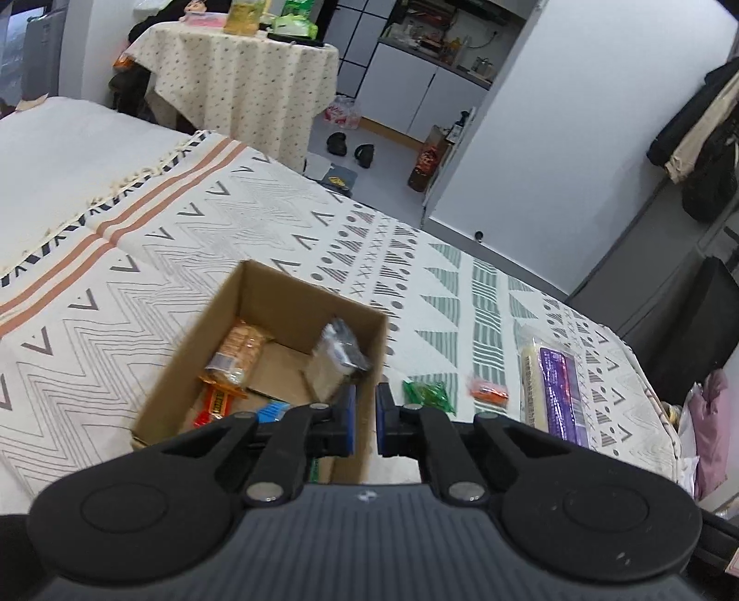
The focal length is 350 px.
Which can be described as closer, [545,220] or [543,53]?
[543,53]

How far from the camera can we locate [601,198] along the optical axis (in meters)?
1.289

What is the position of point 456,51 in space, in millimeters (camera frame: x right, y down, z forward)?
(762, -2161, 2224)

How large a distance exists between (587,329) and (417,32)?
270.4cm

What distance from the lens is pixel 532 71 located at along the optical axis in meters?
1.038

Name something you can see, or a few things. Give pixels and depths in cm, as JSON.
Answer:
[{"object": "orange packet", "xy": [490, 392], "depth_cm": 42.4}, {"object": "cream blanket", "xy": [296, 241], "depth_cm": 53.3}, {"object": "green wrapped snack", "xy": [427, 393], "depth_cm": 37.1}, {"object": "bed", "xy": [139, 153], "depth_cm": 53.6}]

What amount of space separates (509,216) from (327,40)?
8.048ft

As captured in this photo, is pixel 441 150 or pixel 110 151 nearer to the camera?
pixel 110 151

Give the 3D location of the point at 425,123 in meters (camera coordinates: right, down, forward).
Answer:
(0.464, -1.427, 2.360)

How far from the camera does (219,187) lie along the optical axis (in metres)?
0.553

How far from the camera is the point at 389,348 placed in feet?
1.409

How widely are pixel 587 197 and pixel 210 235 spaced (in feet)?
5.215

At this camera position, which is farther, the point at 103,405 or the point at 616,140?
the point at 616,140

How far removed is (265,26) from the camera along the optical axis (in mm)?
688

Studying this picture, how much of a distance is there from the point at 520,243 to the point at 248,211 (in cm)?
143.2

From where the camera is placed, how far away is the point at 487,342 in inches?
20.41

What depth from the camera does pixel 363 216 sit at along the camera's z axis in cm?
64.2

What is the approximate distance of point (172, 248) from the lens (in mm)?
416
